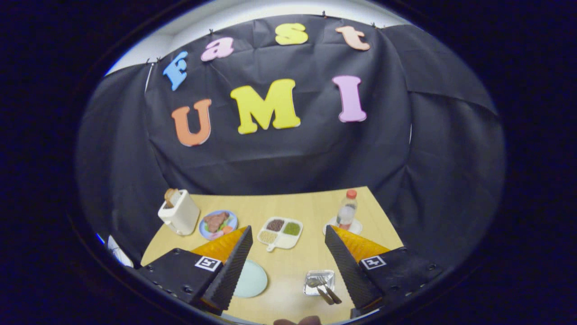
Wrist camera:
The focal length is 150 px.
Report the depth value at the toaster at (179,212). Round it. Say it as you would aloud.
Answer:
forty-two centimetres
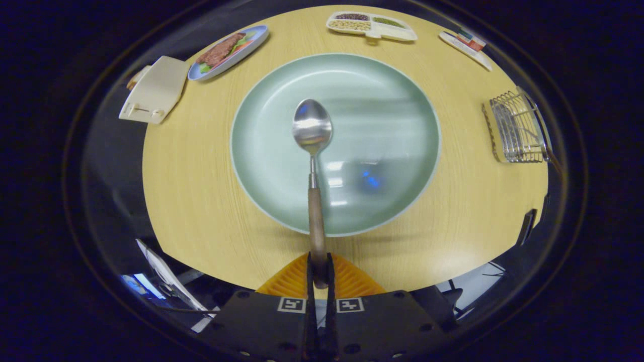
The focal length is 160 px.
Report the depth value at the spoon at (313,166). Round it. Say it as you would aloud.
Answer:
fourteen centimetres
